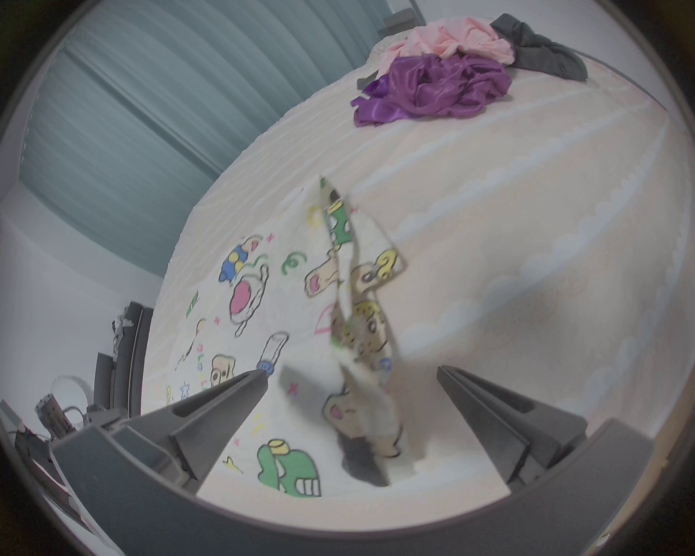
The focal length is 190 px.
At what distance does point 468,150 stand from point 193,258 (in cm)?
62.8

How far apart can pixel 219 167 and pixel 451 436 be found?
5.715ft

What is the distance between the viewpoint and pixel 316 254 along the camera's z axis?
0.465ft

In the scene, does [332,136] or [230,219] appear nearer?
[332,136]

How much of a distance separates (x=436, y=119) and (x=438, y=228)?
17.2 centimetres

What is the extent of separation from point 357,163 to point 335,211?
9.6cm

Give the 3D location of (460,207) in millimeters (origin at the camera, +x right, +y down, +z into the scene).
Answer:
(84, -53, 121)

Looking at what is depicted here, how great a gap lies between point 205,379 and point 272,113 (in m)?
1.515

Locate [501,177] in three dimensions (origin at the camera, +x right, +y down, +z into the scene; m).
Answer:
(0.122, -0.080, 0.111)

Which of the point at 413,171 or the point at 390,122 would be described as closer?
the point at 413,171

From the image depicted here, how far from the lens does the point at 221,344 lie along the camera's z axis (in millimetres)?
145

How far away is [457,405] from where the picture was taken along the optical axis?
0.213ft

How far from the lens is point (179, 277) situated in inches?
18.63

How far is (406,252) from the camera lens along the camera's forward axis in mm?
129

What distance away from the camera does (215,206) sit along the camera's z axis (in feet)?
1.826

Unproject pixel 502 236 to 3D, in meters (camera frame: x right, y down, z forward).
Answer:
(0.101, -0.028, 0.098)

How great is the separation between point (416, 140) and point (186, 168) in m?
1.693

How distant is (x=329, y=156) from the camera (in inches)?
9.84

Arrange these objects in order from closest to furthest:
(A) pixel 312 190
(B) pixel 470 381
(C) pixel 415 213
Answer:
(B) pixel 470 381
(C) pixel 415 213
(A) pixel 312 190

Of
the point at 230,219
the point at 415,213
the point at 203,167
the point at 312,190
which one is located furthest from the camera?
the point at 203,167

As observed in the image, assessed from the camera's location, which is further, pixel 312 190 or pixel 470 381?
pixel 312 190

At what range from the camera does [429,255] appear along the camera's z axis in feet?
0.394

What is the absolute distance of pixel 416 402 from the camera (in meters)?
0.088
